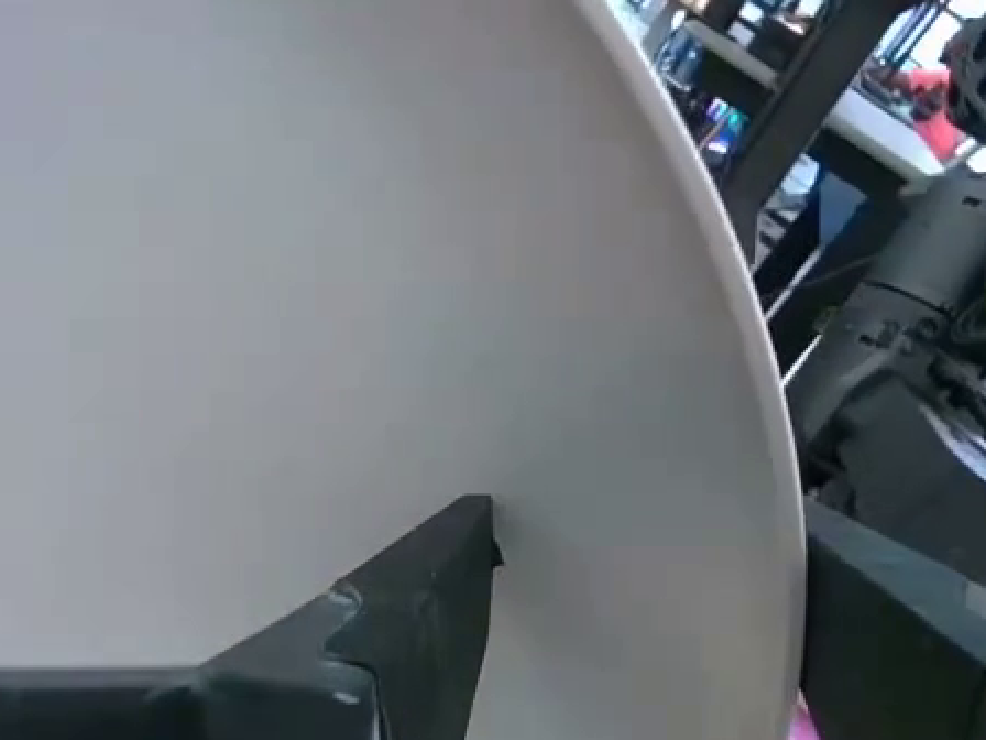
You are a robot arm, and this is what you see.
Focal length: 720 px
In the image seen by the wrist camera, must the arm shift upward or downward to aim at the plate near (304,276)?
Up, in the camera frame.
The plate: how far in front of the fingers, along the direction the hand points?
Estimated 9 mm.
Need the left-right offset of the plate wrt the fingertips.
Roughly 49 mm left.
